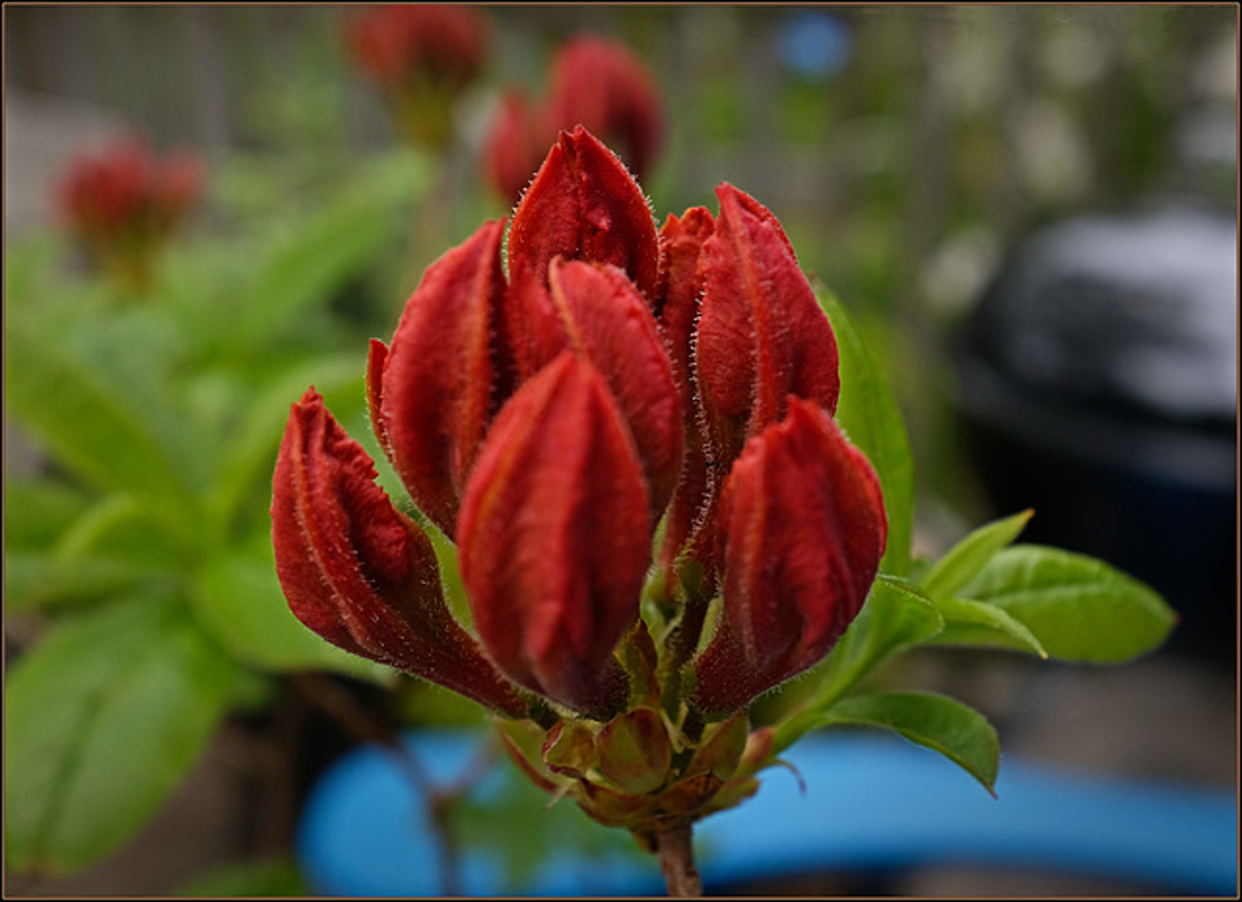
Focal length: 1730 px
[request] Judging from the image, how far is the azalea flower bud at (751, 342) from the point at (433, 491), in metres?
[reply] roughly 0.033 m
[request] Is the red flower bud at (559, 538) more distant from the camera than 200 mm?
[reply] no
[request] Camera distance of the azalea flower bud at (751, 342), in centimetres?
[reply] roughly 15.9 cm
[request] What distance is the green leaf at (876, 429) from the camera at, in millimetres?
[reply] roughly 186 mm
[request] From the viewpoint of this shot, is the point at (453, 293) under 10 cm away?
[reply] no
